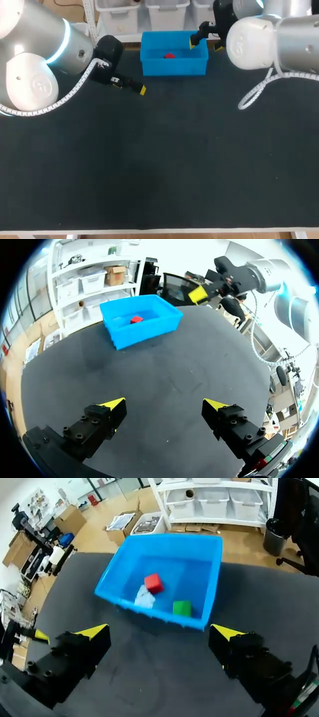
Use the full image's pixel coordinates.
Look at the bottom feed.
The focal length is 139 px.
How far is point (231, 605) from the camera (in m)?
0.232
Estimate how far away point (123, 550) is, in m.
0.320
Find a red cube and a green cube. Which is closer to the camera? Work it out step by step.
Red cube: pixel (155, 583), depth ≈ 27.2 cm
Green cube: pixel (180, 608), depth ≈ 24.5 cm
Compare the depths: 24.5 < 27.2
Closer: green cube
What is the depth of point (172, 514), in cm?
136.7
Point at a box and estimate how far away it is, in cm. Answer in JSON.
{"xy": [160, 544], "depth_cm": 31.1}
